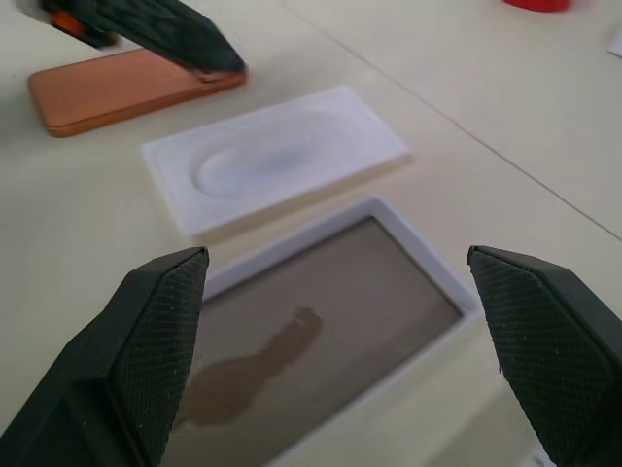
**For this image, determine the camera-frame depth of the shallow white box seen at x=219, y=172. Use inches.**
10.4 inches, roughly.

